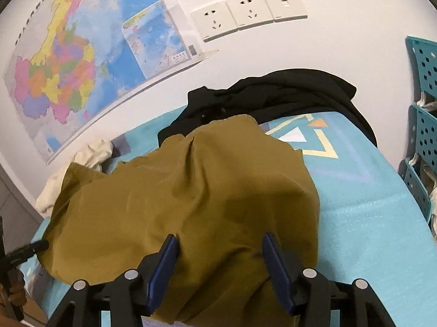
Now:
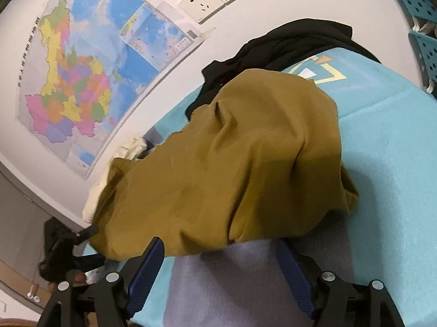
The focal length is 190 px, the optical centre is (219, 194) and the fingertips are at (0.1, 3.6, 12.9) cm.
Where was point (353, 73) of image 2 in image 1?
[346, 154]
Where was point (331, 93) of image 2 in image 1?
[317, 174]
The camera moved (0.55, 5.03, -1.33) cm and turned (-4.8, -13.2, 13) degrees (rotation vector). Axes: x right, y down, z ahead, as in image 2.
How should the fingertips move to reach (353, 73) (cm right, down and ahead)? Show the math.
In image 1: (346, 154)
Lens distortion: too large to triangulate
Depth ≈ 14.7 cm
Right of the camera ≈ 15.8 cm
Down from the camera ≈ -14.3 cm
From the fingertips = (right, down, depth) − fingertips = (15.8, -14.3, 14.7) − (0.1, 3.6, 12.9) = (15.7, -17.9, 1.8) cm
Would the fingertips close on that exact spot? no
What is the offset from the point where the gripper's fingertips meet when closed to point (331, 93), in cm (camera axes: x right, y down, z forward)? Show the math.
In image 1: (317, 174)
Lens distortion: too large to triangulate
Depth ≈ 15.9 cm
Right of the camera ≈ 12.2 cm
Down from the camera ≈ -11.0 cm
From the fingertips = (right, down, depth) − fingertips = (12.2, -11.0, 15.9) − (0.1, 3.6, 12.9) = (12.1, -14.6, 3.0) cm
Would the fingertips close on that exact spot? no
